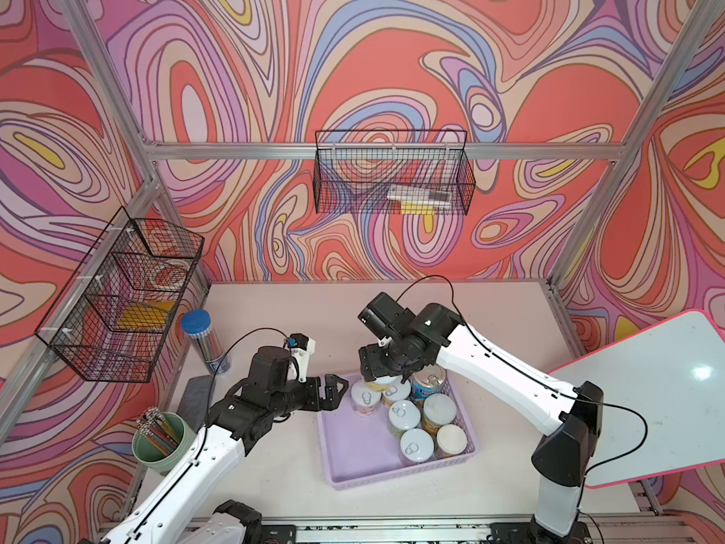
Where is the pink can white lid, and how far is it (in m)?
(416, 445), 0.827 m
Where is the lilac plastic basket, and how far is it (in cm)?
(365, 451), 87.4 cm
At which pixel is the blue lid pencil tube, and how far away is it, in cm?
(197, 323), 86.7 cm
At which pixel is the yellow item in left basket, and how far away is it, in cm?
(153, 315), 72.8 cm
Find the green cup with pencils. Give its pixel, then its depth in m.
(153, 423), 0.740 m
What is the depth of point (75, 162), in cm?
71.1
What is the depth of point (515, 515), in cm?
80.7
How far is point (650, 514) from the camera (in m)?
0.814
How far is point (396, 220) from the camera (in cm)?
110.0
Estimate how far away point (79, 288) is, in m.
0.698
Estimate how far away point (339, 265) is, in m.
1.216
